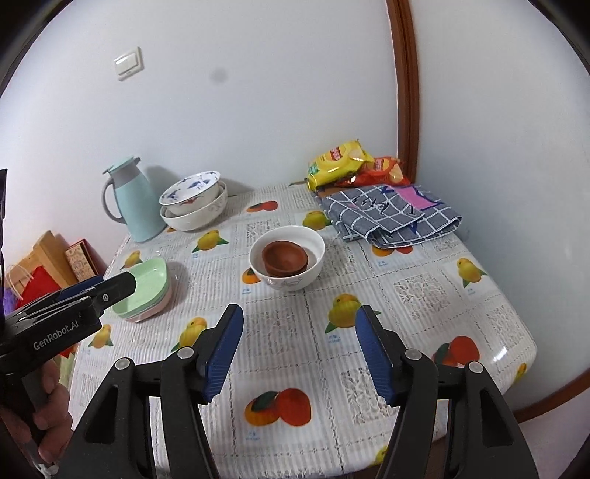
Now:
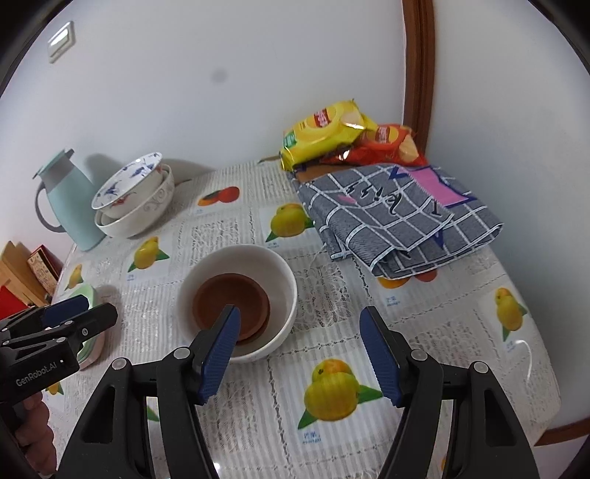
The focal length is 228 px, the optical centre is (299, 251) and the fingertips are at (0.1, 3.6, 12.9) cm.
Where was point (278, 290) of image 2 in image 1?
[312, 250]
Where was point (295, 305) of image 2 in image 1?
[322, 260]
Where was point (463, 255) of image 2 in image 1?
[432, 238]
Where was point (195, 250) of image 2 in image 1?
[249, 238]
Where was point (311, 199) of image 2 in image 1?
[329, 205]
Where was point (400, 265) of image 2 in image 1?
[386, 241]
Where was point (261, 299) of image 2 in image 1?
[302, 254]
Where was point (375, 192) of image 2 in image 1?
[371, 202]
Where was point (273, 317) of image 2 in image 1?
[310, 263]
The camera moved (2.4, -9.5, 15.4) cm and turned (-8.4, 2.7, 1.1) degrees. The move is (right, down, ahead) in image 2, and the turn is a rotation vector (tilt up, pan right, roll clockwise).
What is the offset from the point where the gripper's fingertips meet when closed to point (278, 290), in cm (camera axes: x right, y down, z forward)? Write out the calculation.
In image 1: (312, 250)
Lens distortion: small
Without the rotation = (312, 250) rotated by (8.4, -2.7, -1.1) degrees = (301, 216)
Disparity in y = 216 - 290 = -74 px
Pixels from centre = 216 - 251 = -35 px
Depth = (focal length * move down - pixels from centre * move ahead) / disparity = (228 * (-9.5) - (-35) * 15.4) / (-74) = (-2166 - (-539)) / (-74) = -1627 / (-74) = 22.0 cm
Right of the camera = (x - centre x) * depth / focal length = (278 - 299) * 22.0 / 228 = -2.0 cm
Down from the camera = (y - centre y) * depth / focal length = (290 - 251) * 22.0 / 228 = 3.8 cm
Offset = (right, down, depth) - fingertips = (-2.0, 3.8, 22.0) - (0.1, 3.6, 12.9) = (-2.1, 0.2, 9.1) cm
If I closed now, would that point be between the fingertips? no
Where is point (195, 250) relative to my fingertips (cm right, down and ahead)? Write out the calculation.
In image 1: (249, 238)
Lens distortion: small
Without the rotation = (249, 238) rotated by (8.4, -2.7, -1.1) degrees = (236, 205)
Disparity in y = 205 - 250 = -45 px
Pixels from centre = 205 - 251 = -46 px
Depth = (focal length * move down - pixels from centre * move ahead) / disparity = (228 * (-9.5) - (-46) * 15.4) / (-45) = (-2166 - (-708.4)) / (-45) = -1457.6 / (-45) = 32.4 cm
Right of the camera ≈ -16.1 cm
Down from the camera ≈ -0.2 cm
Offset = (right, down, depth) - fingertips = (-16.1, -0.2, 32.4) - (0.1, 3.6, 12.9) = (-16.2, -3.8, 19.5) cm
If I closed now, would that point be between the fingertips? no
